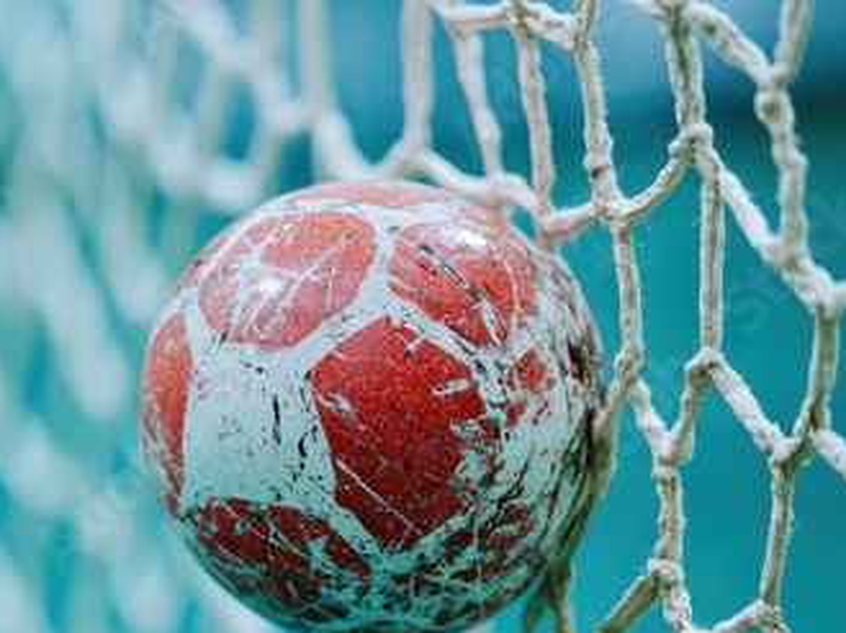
1. How wide is the ball at [374, 412] from the gripper's point of view?
18.5 cm
